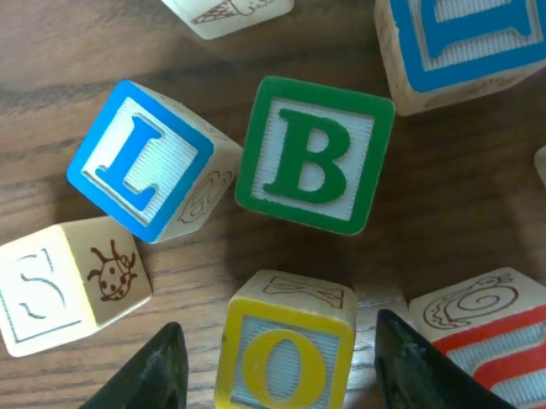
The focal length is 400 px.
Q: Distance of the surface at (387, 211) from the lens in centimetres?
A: 11.4 cm
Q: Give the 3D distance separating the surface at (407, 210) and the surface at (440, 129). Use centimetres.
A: 2.4 cm
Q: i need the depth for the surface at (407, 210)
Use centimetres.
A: 11.3 cm
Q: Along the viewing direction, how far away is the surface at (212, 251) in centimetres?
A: 12.5 cm
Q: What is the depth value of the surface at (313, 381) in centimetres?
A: 9.0 cm
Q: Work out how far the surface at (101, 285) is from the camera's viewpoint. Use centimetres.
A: 10.7 cm
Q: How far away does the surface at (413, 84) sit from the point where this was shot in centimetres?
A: 8.3 cm
